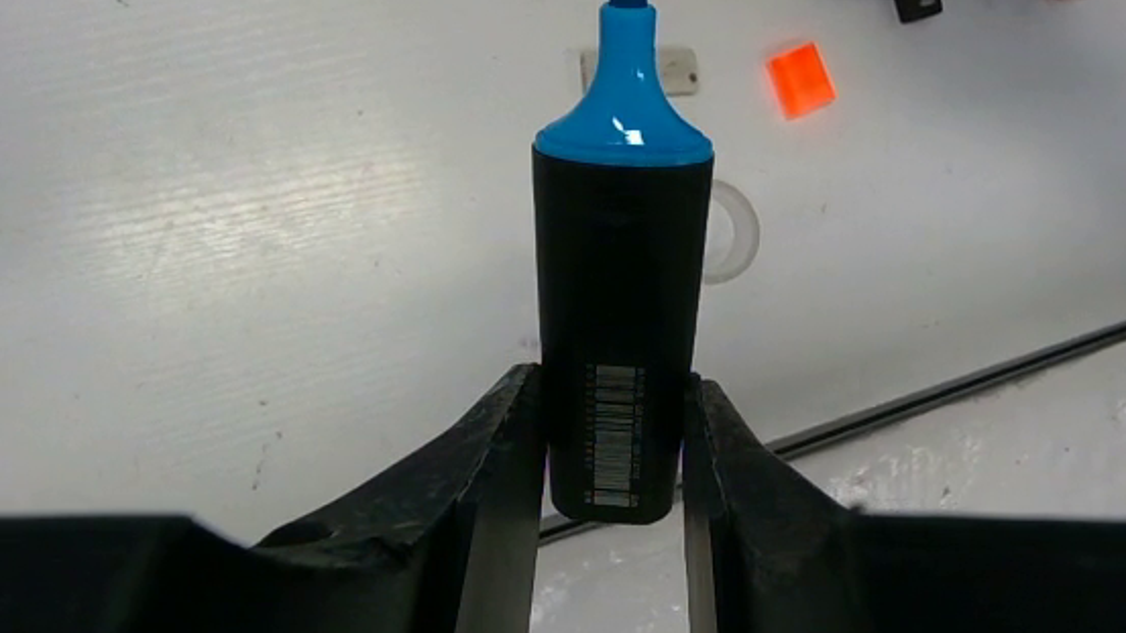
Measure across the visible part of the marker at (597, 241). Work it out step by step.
Actual size ≈ 2.6 cm
Edge pixels: (536, 241), (703, 241)
Apparent size = 703 - 536 = 167 px
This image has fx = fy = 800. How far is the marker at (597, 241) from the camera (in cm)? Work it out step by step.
Depth = focal length × actual size / apparent size = 800 × 2.6 / 167 = 12.5 cm
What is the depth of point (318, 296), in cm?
34.8
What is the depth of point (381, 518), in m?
0.080
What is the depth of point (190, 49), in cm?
32.9
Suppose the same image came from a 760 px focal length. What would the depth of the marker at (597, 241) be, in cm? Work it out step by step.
Depth = focal length × actual size / apparent size = 760 × 2.6 / 167 = 11.8 cm
